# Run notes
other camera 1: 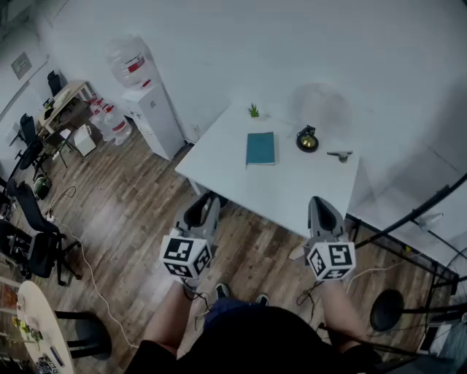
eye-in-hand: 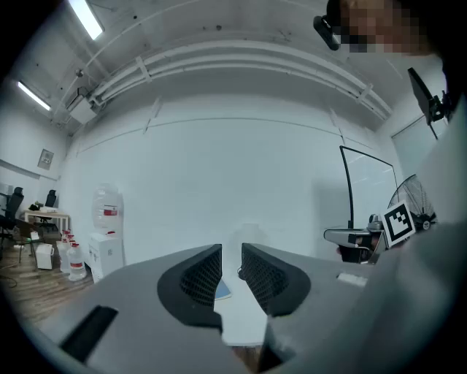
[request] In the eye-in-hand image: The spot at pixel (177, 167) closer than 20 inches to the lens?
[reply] no
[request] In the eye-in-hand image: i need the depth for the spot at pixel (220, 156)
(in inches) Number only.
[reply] 39.4
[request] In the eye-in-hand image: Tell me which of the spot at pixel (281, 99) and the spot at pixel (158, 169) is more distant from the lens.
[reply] spot at pixel (281, 99)
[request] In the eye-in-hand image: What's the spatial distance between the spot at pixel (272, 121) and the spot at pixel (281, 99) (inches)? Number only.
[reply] 21.2
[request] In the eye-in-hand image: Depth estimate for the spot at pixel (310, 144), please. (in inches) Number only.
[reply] 40.8
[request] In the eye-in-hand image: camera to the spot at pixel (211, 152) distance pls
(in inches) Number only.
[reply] 39.8
